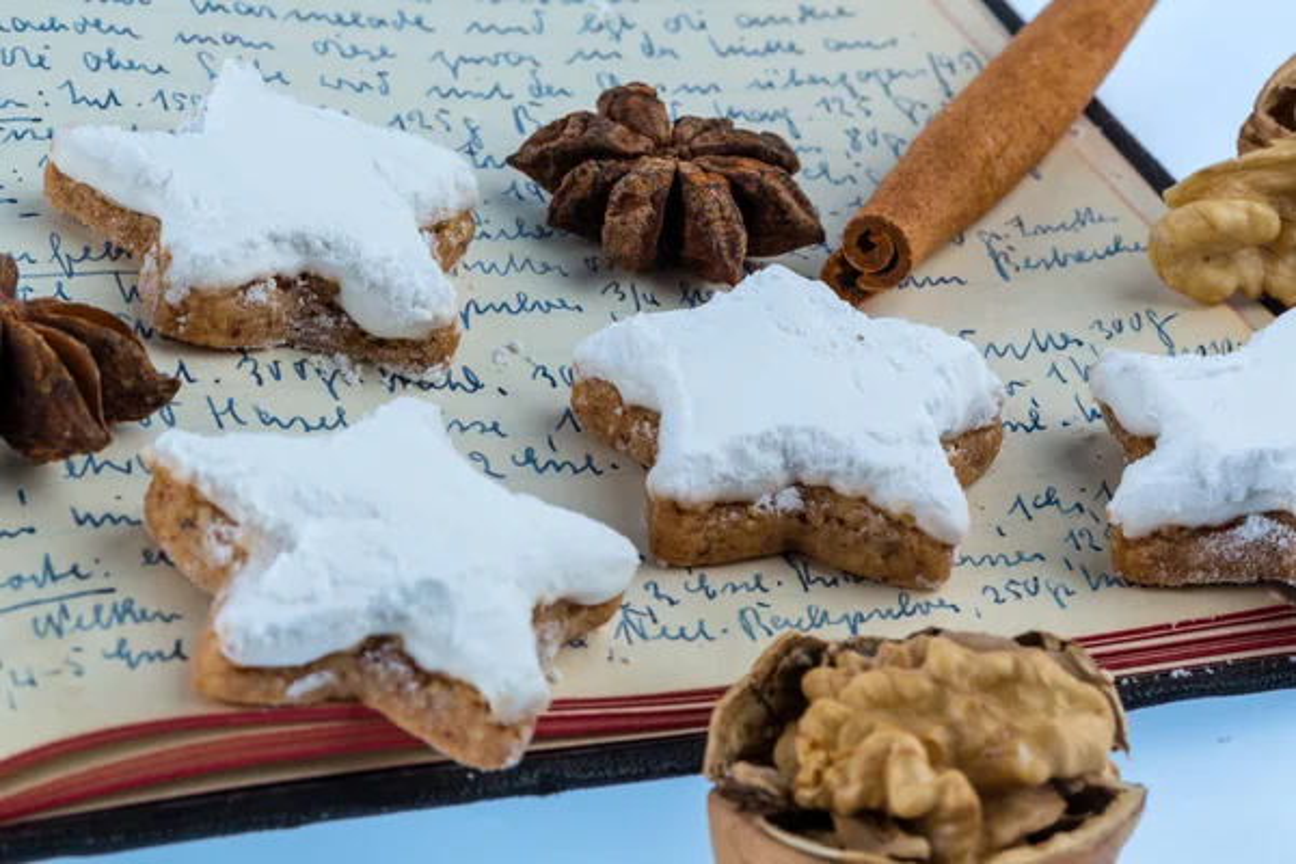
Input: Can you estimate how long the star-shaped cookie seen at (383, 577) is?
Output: about 41 millimeters
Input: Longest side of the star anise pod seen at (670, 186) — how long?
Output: about 34 millimeters
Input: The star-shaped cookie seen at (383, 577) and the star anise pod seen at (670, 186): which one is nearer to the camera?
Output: the star-shaped cookie
